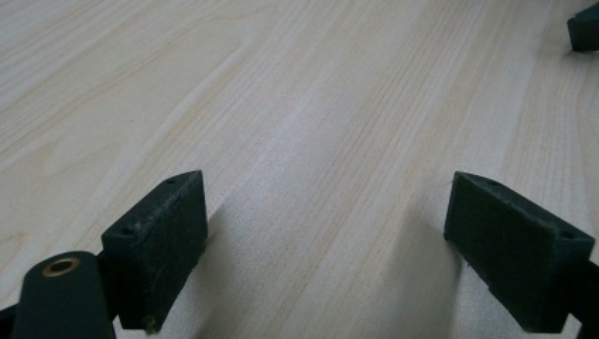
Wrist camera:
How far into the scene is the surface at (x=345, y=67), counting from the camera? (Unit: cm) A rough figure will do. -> 14 cm
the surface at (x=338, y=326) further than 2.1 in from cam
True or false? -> true
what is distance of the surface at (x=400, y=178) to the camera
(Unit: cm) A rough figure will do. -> 11 cm
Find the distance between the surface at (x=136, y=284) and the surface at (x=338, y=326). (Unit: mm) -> 58 mm
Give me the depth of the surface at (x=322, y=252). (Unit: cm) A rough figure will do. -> 10 cm
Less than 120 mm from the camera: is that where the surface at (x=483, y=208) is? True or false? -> true
